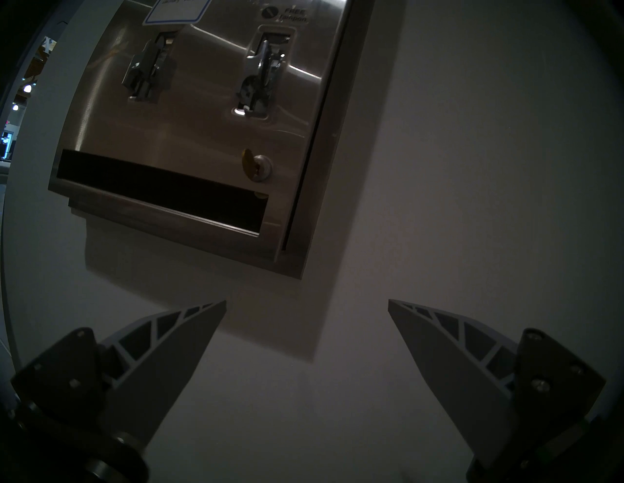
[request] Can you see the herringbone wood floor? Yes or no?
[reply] no
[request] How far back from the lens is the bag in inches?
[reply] no bag in view
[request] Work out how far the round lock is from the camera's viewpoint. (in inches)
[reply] 7.8
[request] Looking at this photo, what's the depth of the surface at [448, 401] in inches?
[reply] 2.8
